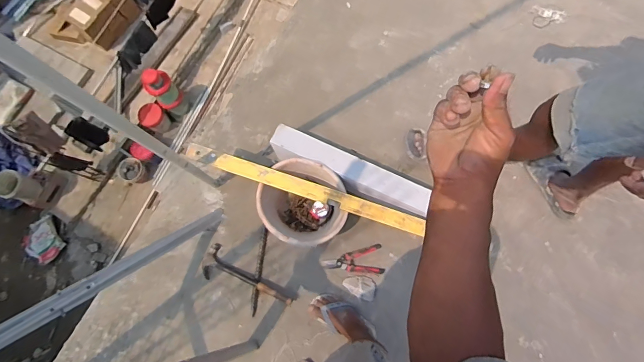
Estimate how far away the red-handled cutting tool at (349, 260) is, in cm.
131.3
